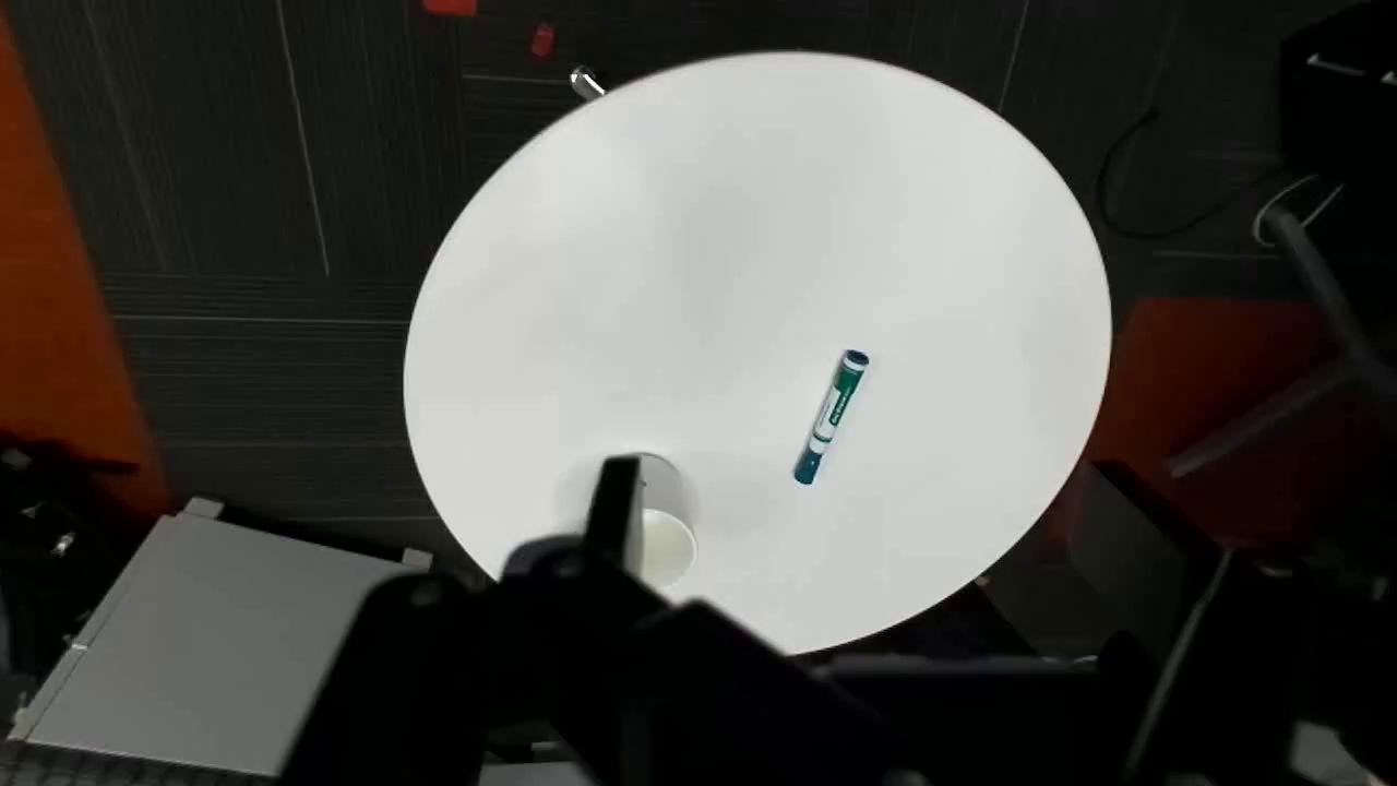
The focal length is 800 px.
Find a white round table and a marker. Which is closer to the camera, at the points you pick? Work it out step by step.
White round table: pixel (741, 209), depth ≈ 58.5 cm
Marker: pixel (833, 416), depth ≈ 68.2 cm
Depths: 58.5 < 68.2
Closer: white round table
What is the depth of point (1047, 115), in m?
1.371
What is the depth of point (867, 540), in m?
0.776
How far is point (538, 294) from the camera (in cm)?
60.4
